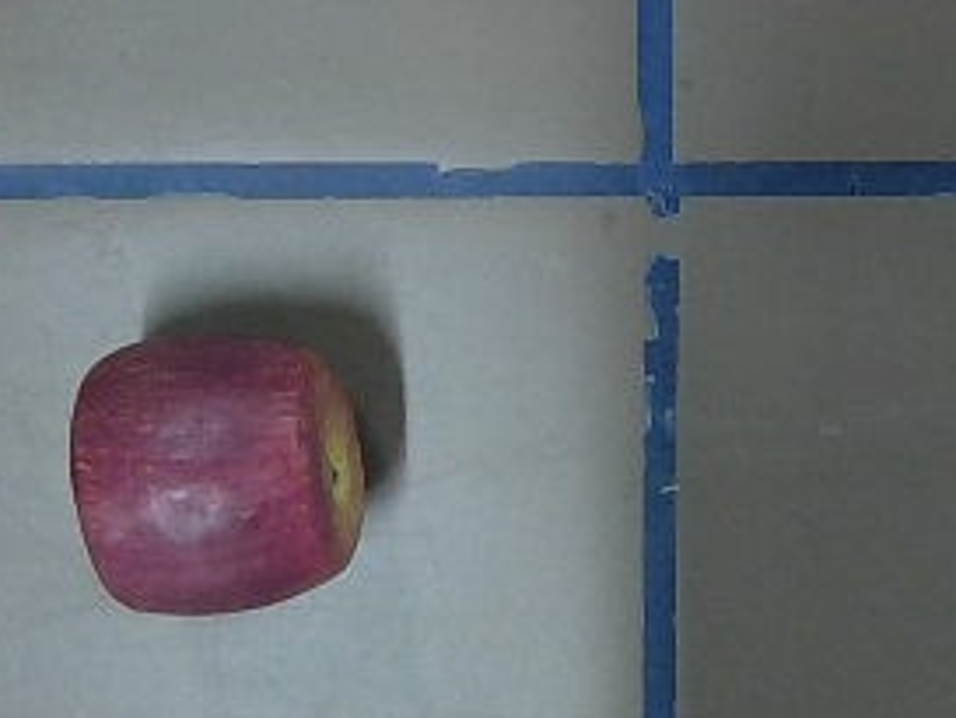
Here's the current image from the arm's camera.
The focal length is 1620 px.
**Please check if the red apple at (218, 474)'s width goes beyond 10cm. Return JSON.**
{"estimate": false}

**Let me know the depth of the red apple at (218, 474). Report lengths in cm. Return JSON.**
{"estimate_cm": 40.9}

